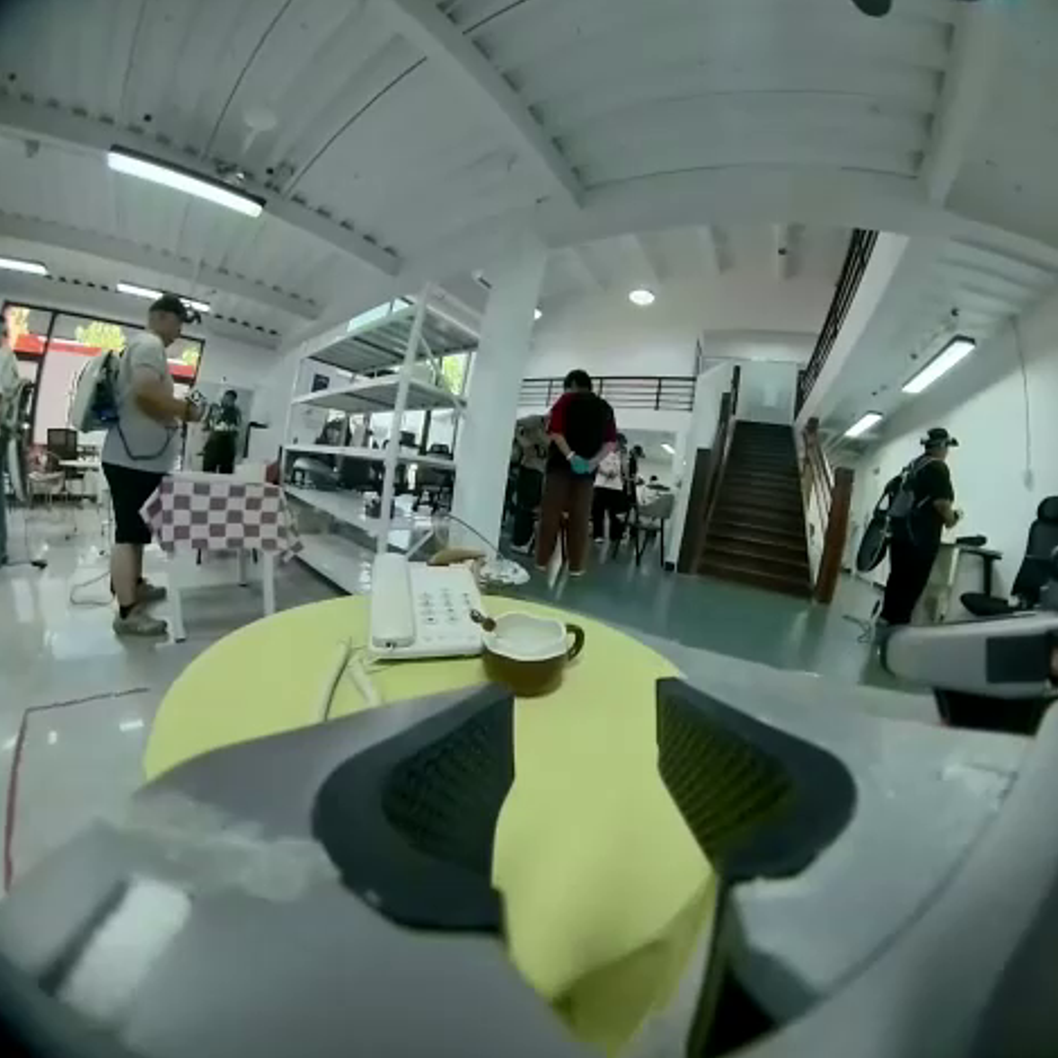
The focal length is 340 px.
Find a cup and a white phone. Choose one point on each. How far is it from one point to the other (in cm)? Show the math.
Cup: pixel (529, 650), depth: about 35.1 cm
White phone: pixel (422, 607), depth: about 42.1 cm
Offset in the image plane: about 15.4 cm
Depth offset = 42.1 - 35.1 = 7.0 cm
Distance = sqrt(offset in the image plane^2 + depth offset^2) = sqrt(15.4^2 + 7.0^2) = 16.9 cm
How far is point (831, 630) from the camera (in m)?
1.951
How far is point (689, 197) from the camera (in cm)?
143.4
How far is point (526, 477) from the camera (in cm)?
320.2
